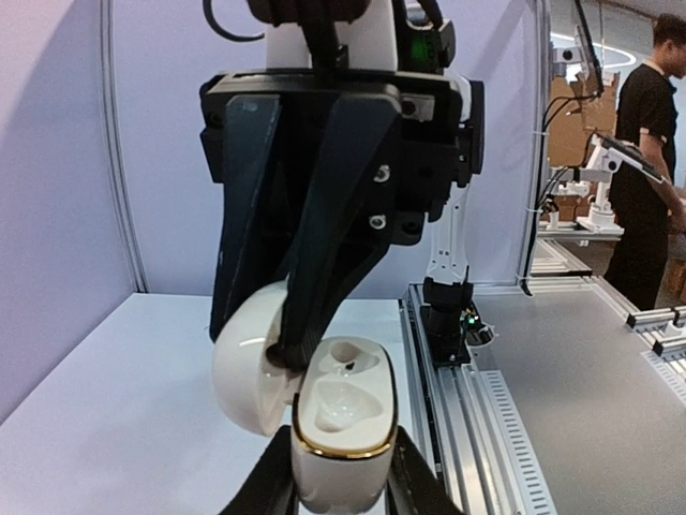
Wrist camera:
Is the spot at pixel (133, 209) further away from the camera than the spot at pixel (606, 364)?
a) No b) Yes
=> b
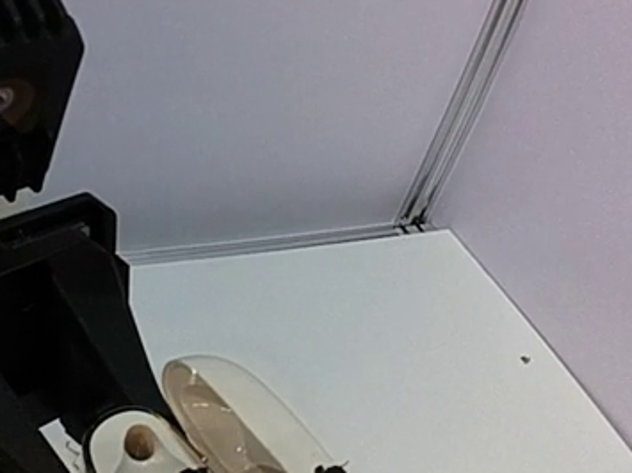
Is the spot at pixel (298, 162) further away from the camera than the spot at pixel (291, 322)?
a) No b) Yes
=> b
